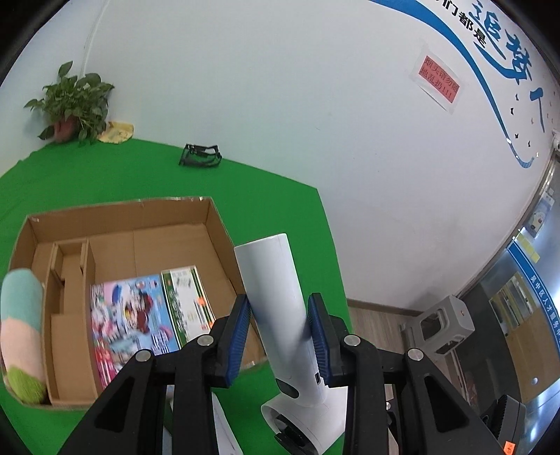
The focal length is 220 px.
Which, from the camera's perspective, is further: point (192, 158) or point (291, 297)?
point (192, 158)

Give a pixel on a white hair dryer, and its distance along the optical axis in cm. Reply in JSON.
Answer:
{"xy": [280, 301], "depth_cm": 10.2}

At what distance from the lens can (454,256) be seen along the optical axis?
1200 millimetres

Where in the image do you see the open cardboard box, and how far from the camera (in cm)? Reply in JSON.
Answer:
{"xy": [214, 224], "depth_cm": 42.5}

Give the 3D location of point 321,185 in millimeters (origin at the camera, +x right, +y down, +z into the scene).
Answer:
(183, -256, 923)

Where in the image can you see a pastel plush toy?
(21, 329)

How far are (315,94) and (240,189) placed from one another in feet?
1.534

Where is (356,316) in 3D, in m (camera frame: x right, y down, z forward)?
(0.576, 0.555, 1.483)

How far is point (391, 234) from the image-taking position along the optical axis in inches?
43.02

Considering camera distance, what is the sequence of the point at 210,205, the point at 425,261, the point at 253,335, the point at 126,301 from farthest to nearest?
the point at 425,261 → the point at 210,205 → the point at 253,335 → the point at 126,301

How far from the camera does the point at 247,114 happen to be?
72.0cm

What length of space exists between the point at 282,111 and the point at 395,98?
0.477 metres

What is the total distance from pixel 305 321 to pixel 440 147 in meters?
1.111

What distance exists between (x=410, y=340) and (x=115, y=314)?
1.813 metres

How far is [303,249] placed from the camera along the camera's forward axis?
0.564 meters

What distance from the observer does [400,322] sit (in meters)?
1.585

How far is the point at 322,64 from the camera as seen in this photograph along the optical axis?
1.897ft

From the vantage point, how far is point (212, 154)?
0.753 m

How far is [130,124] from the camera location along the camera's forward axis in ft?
2.272

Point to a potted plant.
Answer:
(75,102)

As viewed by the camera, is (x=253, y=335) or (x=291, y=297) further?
(x=253, y=335)

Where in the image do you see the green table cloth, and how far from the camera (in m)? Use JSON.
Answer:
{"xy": [273, 210], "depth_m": 0.655}
